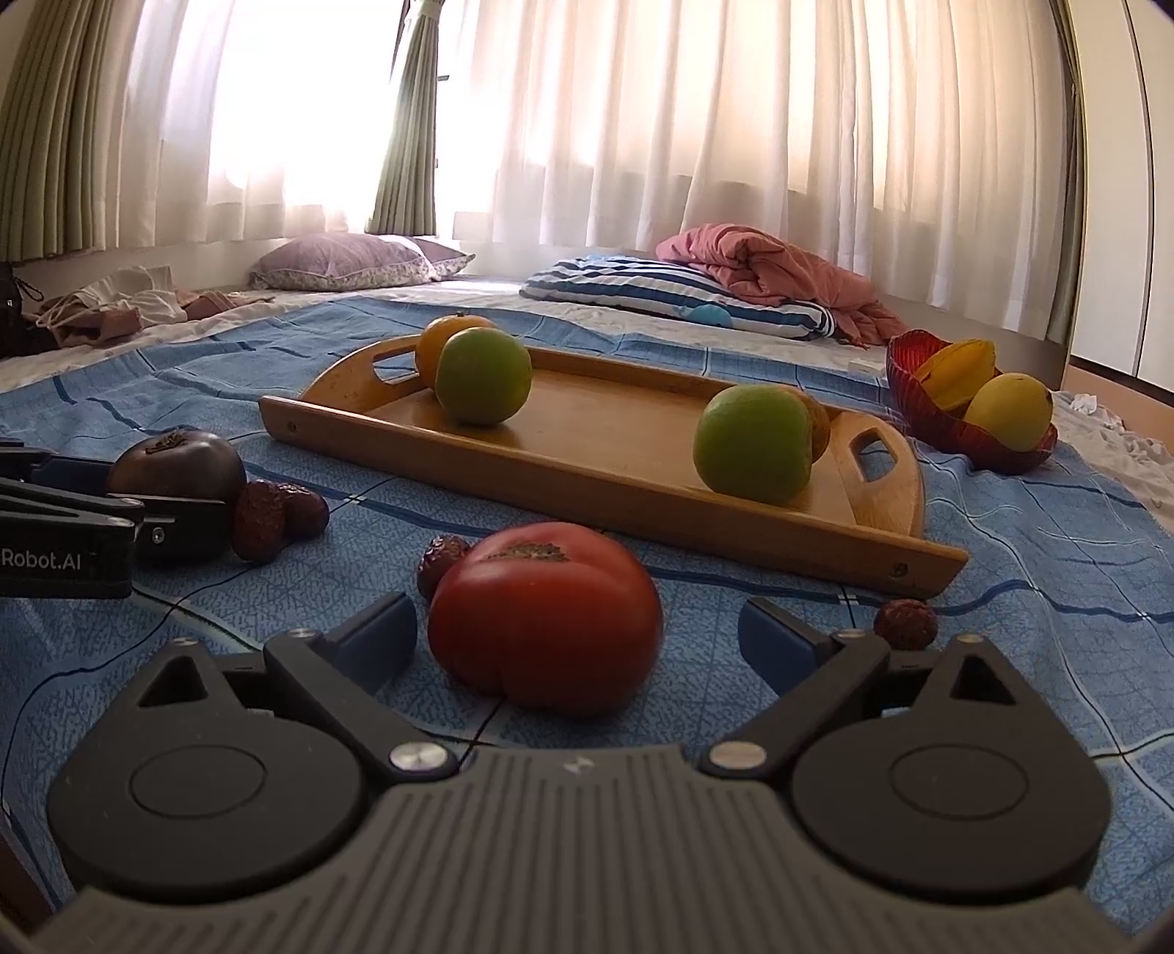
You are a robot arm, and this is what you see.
- For a person standing opposite the camera and facing it, which side of the dark tomato at (175, 461) is the red tomato at (543, 616) on from their point of view, right or left?
- left
- In an upside-down mirrored copy of this picture, flipped only top to bottom, which half holds the part of the red bowl at (946, 418): left or right?
- right
- If a cover slid in from the right edge of the image, would the red tomato at (543, 616) be hidden before or after the dark tomato at (175, 461)?
- before
